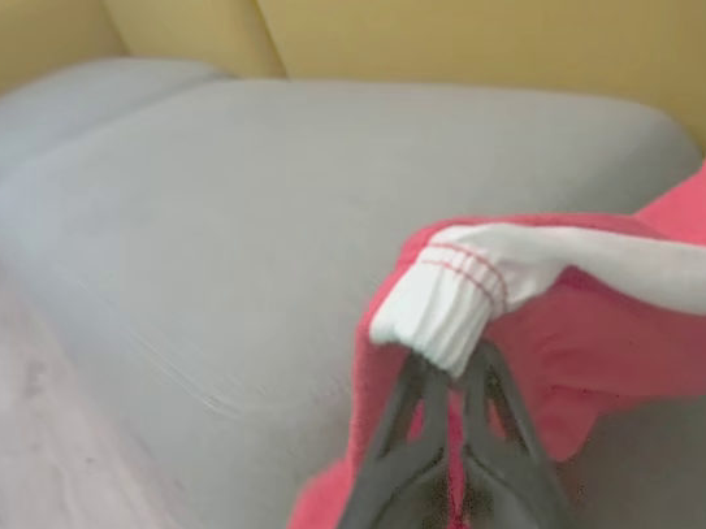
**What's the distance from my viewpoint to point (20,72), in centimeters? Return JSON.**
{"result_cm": 240.2}

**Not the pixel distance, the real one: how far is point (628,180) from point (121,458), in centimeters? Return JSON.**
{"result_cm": 82.4}

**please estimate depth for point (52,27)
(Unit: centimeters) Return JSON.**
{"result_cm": 238.1}

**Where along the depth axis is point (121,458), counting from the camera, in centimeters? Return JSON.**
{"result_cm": 99.3}

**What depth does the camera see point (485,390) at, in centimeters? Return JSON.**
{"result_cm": 9.1}

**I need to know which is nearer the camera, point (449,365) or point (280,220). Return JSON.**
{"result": "point (449,365)"}

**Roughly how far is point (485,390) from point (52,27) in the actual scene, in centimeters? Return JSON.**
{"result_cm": 264.3}

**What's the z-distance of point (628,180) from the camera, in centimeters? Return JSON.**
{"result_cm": 55.9}

